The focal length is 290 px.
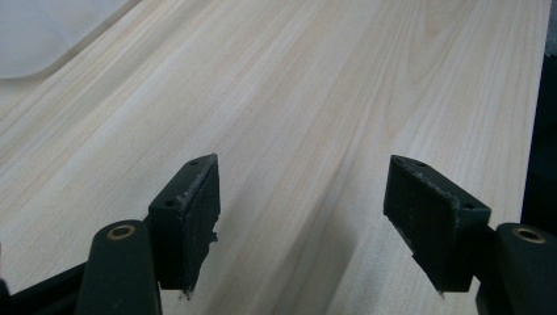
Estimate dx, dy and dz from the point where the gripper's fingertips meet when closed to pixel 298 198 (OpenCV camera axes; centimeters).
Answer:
(-0.1, 1.1, 1.2)

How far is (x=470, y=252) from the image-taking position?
6.6 centimetres

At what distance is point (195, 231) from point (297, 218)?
0.060m

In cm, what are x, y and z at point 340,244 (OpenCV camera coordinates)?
(2.6, 3.7, 12.0)

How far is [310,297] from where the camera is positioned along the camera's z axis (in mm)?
111

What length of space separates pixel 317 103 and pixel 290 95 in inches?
0.56

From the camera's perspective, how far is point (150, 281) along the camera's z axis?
4.8 centimetres

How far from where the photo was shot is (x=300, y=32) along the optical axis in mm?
165

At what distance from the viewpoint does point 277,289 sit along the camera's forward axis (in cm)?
11.0

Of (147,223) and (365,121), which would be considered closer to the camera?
(147,223)

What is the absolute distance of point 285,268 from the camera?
0.114 m

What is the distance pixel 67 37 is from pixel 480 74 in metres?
0.221

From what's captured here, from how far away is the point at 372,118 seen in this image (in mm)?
147

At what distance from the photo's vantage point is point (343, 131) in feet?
0.465

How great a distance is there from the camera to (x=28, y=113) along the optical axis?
0.421 ft

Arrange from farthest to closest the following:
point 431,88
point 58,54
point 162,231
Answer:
point 431,88 > point 58,54 > point 162,231

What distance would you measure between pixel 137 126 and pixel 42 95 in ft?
0.157

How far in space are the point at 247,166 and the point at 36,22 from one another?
10.8 cm

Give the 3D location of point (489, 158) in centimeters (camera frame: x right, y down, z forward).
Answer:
(10.7, 0.0, 14.4)

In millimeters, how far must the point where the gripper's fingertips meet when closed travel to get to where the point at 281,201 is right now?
18

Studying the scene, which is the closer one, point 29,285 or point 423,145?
point 29,285

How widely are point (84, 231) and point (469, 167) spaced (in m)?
0.176

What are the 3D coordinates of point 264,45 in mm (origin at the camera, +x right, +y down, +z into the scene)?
(-8, -63, 158)

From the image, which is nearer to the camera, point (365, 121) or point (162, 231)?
point (162, 231)

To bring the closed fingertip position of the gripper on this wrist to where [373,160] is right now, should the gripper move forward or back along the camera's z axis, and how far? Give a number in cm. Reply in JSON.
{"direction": "forward", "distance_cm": 2.4}

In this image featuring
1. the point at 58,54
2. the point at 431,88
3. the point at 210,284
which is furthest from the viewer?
the point at 431,88

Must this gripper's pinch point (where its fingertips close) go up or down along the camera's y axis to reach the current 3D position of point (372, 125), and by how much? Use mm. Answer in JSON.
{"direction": "up", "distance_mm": 24}
